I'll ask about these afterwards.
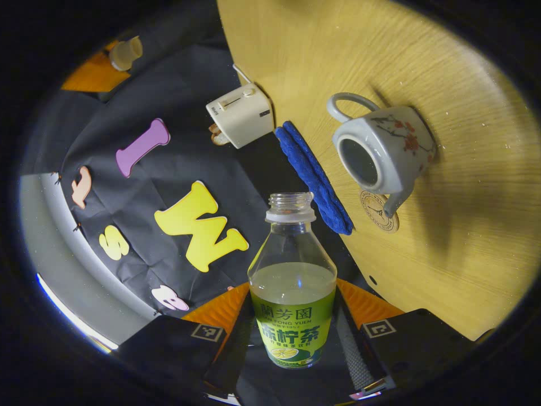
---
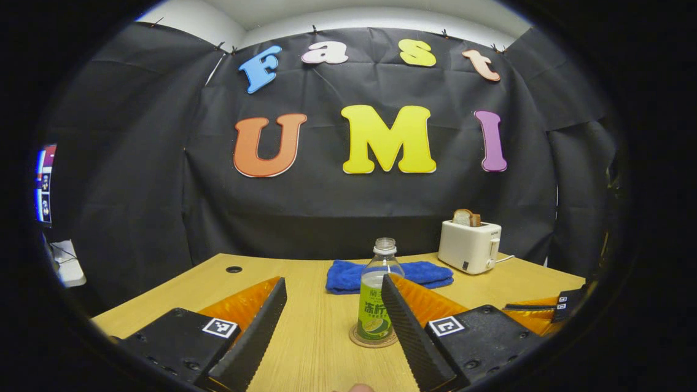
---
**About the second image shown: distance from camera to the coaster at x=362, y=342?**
about 22.5 cm

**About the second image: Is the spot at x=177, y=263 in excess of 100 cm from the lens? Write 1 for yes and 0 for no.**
0

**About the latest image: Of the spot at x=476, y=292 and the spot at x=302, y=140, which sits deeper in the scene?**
the spot at x=302, y=140

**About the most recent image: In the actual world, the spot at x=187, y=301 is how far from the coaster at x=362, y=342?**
about 37.4 cm

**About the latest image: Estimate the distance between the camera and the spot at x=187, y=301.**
about 25.8 cm

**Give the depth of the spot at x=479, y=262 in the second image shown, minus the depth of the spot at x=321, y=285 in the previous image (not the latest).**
33.9 cm

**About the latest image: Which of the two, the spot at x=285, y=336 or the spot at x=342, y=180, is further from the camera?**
the spot at x=342, y=180

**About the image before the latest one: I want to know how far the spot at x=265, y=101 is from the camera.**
about 36.9 cm

